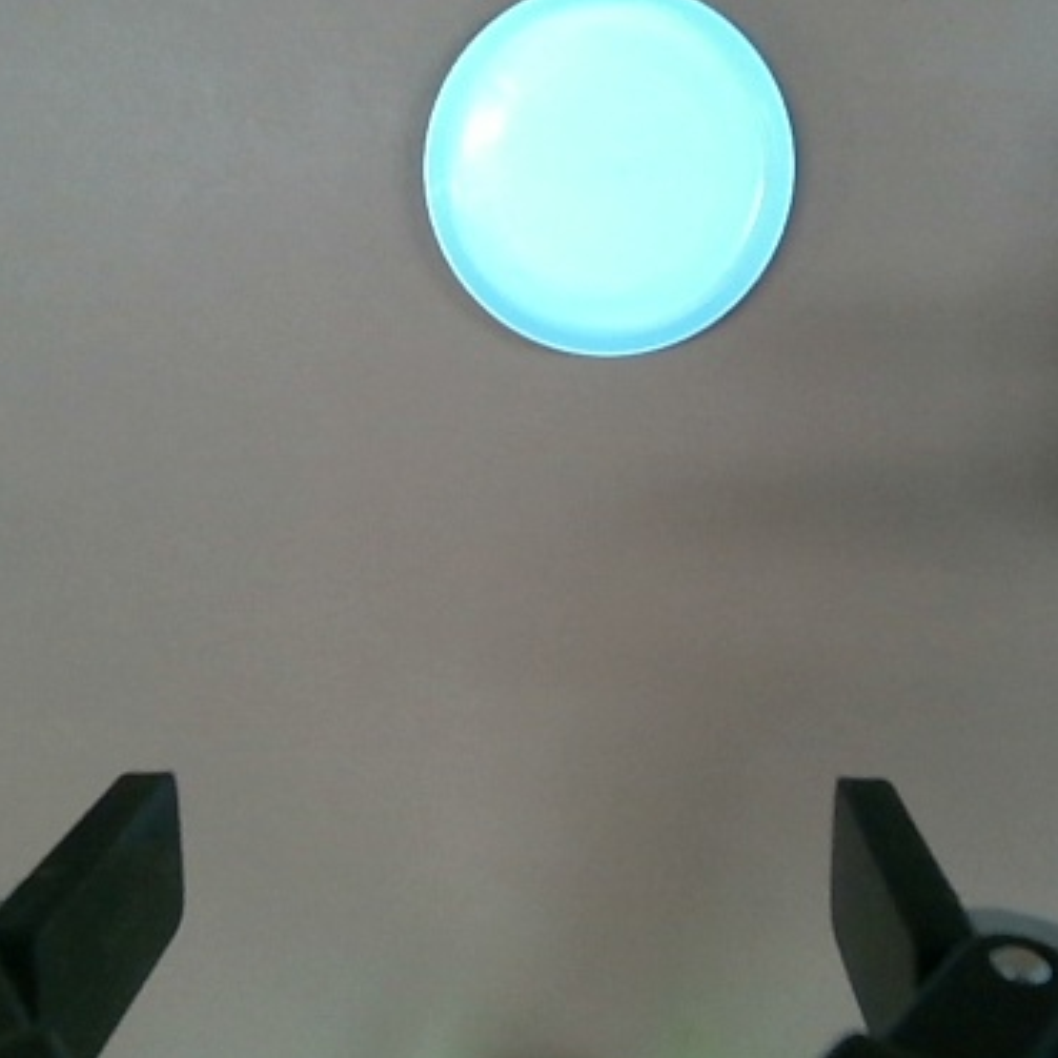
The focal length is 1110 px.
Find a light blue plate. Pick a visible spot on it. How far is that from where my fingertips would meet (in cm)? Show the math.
Where the fingertips would meet: pixel (505, 840), depth ≈ 16.4 cm
Light blue plate: pixel (607, 135), depth ≈ 56.4 cm
Ahead = object depth − fingertip depth = 56.4 − 16.4 = 40.0 cm
Right of the fingertips ≈ 2.7 cm
Down from the fingertips ≈ -20.7 cm
Total distance = √(ahead² + right² + down²) = √(40.0² + 2.7² + (-20.7)²) = 45.1 cm
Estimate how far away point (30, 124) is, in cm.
57.1
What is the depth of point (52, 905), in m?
0.12
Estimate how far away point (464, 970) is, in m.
0.67
